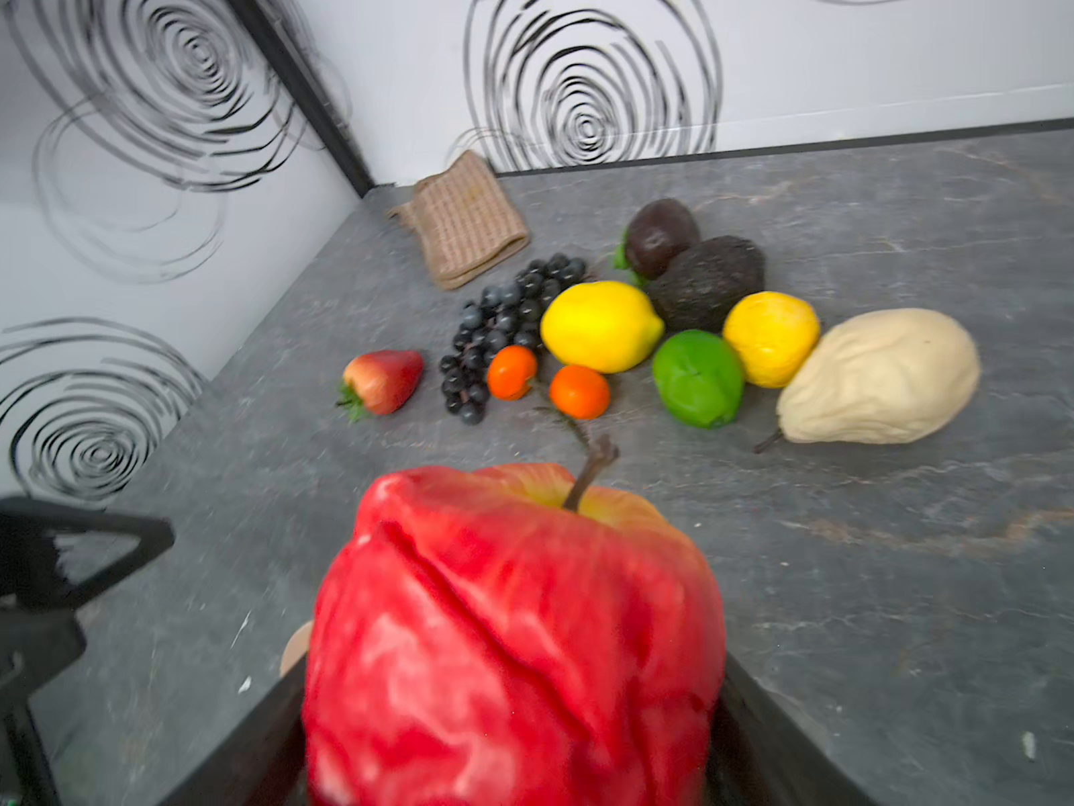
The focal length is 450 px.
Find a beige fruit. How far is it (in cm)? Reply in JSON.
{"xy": [885, 381], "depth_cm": 22.1}
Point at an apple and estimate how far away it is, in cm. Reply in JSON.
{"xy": [513, 673], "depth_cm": 5.2}
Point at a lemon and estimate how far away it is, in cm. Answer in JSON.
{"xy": [773, 326], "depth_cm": 27.3}
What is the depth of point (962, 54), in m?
0.35
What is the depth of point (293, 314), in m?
0.62
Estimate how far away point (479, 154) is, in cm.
65.4
